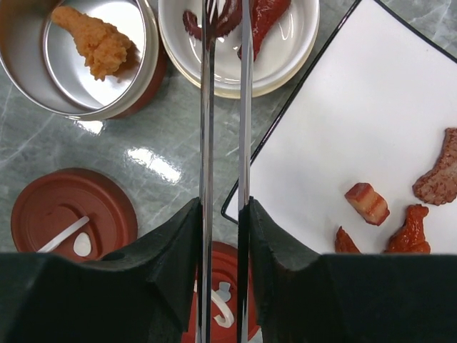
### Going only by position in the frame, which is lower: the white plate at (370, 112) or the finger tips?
The finger tips.

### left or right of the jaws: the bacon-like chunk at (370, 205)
Right.

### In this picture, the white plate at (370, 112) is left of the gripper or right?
Right.

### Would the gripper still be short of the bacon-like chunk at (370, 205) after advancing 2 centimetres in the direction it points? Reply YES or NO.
YES.

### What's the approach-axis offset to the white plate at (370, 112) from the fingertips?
~0.111 metres.

